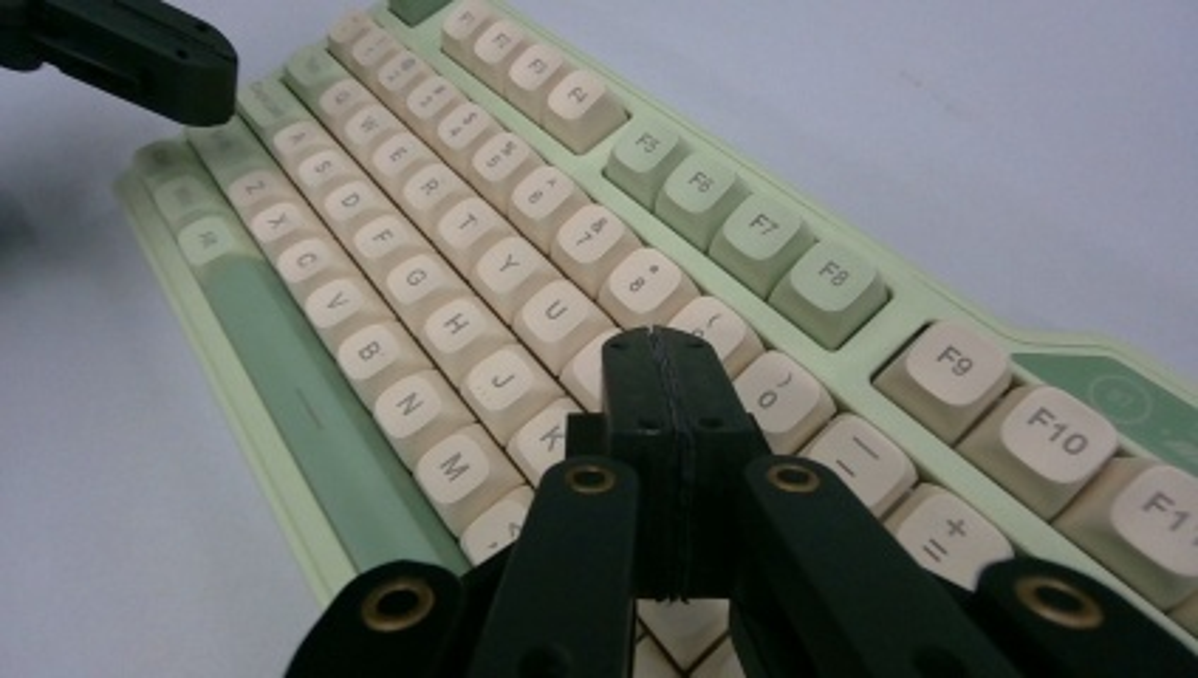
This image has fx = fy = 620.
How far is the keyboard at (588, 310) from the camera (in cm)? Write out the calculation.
Physical span ≈ 22.9 cm
Edge pixels: (165, 287), (1099, 339)
Span in pixels = sqrt((1099 - 165)^2 + (339 - 287)^2) = 935 px
Depth = focal length * physical span / span in pixels = 620 * 22.9 / 935 = 15.2 cm
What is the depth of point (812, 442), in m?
0.115
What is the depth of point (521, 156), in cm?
16.2
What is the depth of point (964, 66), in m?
0.206
